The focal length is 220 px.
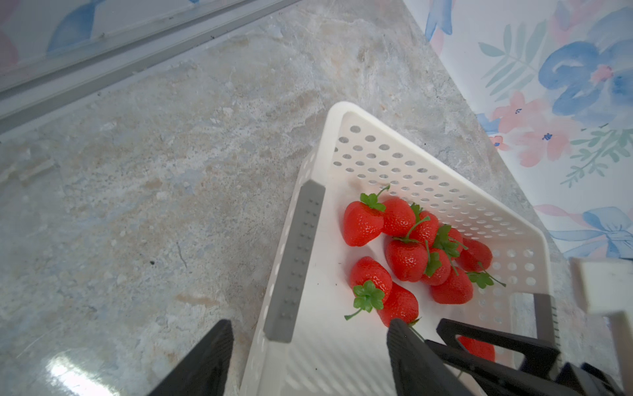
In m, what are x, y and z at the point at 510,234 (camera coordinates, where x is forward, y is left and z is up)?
(0.257, -0.233, -0.035)

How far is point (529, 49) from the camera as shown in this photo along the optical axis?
0.350 metres

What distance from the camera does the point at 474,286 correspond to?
0.285 meters

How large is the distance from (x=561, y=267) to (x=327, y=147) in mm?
598

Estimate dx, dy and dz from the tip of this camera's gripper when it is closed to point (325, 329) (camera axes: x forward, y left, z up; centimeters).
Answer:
(10.4, -1.3, -5.7)

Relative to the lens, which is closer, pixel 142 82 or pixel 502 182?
pixel 142 82

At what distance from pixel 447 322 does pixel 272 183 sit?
20.7cm

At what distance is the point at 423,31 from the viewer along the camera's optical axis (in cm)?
41.5

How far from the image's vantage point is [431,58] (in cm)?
38.3

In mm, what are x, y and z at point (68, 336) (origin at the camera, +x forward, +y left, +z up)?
(131, 145, -75)

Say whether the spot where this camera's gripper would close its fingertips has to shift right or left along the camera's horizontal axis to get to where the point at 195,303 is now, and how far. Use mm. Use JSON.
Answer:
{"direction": "left", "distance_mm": 85}

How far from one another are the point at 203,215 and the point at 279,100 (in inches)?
5.20

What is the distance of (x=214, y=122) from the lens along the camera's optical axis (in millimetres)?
196

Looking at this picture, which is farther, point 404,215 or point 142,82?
point 404,215

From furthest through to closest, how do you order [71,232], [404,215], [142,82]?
[404,215] > [142,82] > [71,232]

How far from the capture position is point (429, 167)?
190 mm

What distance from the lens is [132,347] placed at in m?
0.142

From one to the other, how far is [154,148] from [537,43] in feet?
1.764

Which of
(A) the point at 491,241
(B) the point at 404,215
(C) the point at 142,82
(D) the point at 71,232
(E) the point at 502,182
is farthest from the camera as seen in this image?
(E) the point at 502,182

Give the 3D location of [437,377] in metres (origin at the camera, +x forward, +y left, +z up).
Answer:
(0.063, -0.036, -0.047)

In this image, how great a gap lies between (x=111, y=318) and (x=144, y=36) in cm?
20.6

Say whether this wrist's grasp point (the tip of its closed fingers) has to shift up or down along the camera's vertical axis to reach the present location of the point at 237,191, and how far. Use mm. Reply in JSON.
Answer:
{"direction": "up", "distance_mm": 59}

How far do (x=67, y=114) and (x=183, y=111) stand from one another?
0.071 m

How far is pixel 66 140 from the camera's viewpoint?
0.489ft

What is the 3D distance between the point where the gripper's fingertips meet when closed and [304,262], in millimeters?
29

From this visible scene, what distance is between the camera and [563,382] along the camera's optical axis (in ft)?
0.511

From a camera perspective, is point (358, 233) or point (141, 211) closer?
point (141, 211)
